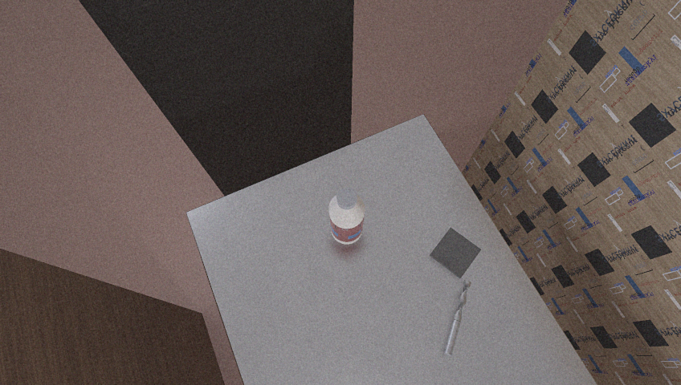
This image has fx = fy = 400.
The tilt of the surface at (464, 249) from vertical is 90 deg.
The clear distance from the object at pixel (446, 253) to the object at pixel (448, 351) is 0.6 centimeters.
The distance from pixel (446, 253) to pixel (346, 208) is 22.7 centimeters.
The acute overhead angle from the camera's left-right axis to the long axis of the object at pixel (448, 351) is 69 deg.
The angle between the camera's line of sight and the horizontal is 68 deg.
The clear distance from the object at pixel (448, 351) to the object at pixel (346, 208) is 19.3 centimeters.
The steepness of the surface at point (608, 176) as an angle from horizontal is 90 deg.
